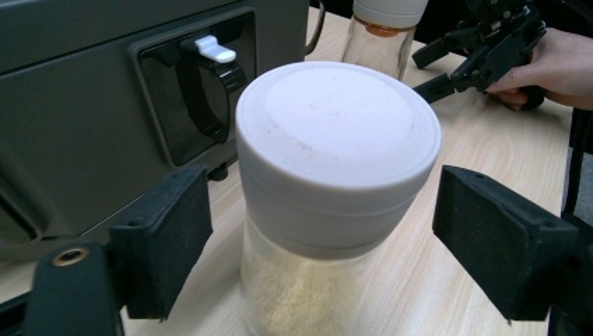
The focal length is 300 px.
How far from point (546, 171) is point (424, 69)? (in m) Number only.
0.183

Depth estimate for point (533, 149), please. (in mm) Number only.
277

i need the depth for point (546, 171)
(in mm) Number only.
257

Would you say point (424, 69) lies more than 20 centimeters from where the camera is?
yes

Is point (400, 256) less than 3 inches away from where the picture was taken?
no

